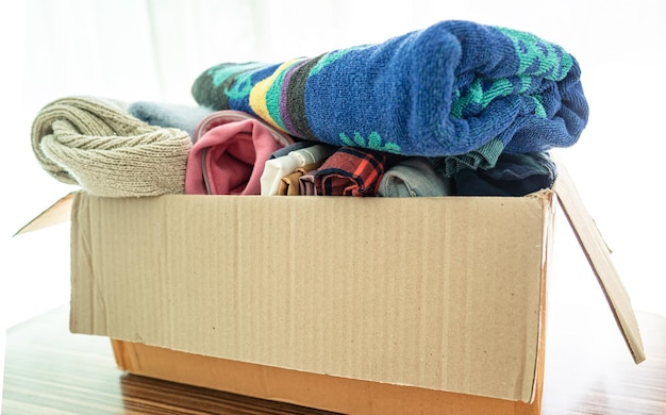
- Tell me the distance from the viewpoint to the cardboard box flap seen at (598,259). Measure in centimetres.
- 54.1 cm
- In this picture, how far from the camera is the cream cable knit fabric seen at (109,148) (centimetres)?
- 58.3 cm
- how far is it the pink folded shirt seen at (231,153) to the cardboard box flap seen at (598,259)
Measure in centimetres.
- 34.8 cm
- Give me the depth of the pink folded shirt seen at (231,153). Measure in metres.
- 0.636 m
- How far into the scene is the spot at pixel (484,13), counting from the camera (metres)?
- 0.834 m
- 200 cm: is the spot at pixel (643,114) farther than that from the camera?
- no
